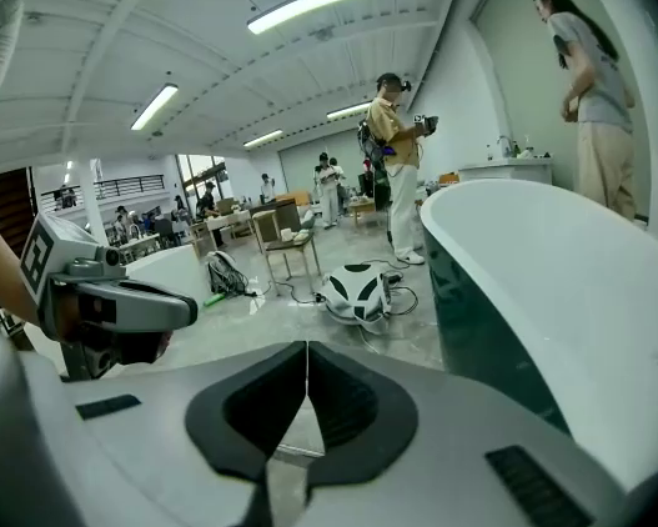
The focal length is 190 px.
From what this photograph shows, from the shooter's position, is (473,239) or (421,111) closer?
(473,239)

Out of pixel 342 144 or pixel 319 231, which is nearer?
pixel 319 231

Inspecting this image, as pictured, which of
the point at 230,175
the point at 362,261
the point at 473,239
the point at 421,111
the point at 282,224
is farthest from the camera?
the point at 230,175

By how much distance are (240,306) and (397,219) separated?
1.538 meters

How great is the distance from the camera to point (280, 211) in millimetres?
2623

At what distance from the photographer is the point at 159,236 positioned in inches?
109.89

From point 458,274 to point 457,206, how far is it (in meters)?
0.421

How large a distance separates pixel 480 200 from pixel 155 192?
6.459 m

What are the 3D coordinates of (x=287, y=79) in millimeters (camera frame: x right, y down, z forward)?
(-639, -3208, 2373)

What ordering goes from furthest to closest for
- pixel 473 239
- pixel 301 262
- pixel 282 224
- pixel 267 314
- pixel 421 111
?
pixel 421 111 → pixel 282 224 → pixel 301 262 → pixel 267 314 → pixel 473 239

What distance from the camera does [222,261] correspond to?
165.4 centimetres

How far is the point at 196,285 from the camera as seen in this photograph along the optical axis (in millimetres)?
1491

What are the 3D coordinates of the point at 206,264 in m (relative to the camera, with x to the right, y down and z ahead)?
(-1.196, 0.024, 1.633)

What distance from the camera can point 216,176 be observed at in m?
4.249

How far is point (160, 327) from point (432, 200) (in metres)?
0.706

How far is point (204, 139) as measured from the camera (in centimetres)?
346.2

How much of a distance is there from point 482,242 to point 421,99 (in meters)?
4.660

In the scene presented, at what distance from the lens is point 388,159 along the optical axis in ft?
4.611

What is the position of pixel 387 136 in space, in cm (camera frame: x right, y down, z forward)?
(47.8, -96.7, 126.4)

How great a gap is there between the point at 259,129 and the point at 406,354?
5.432m

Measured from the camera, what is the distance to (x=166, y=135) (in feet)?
8.443

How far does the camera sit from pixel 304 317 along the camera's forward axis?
1217mm

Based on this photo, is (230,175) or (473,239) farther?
(230,175)
